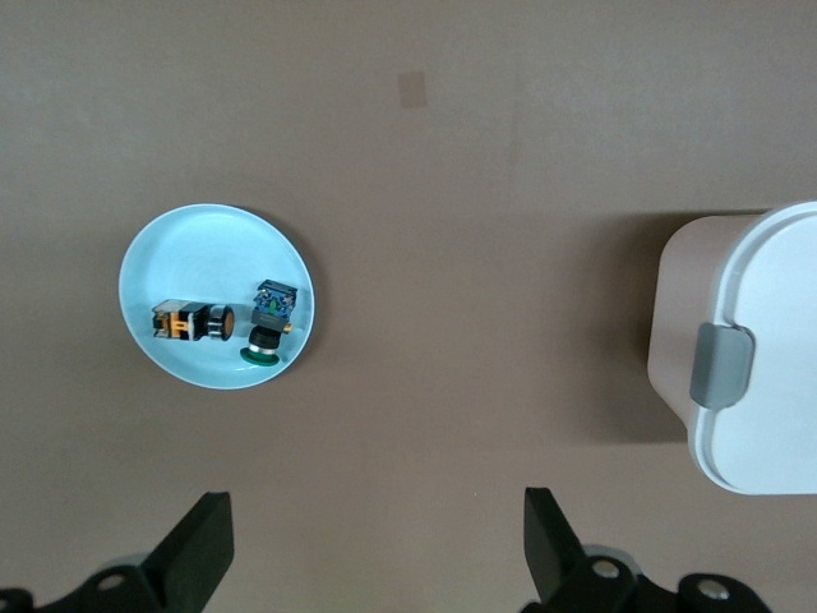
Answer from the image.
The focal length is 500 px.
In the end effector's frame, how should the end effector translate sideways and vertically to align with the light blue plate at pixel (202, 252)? 194 millimetres left; 92 millimetres up
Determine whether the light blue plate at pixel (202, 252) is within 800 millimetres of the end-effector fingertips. yes
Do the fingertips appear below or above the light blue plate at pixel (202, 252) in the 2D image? below
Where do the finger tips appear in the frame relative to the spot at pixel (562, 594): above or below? above
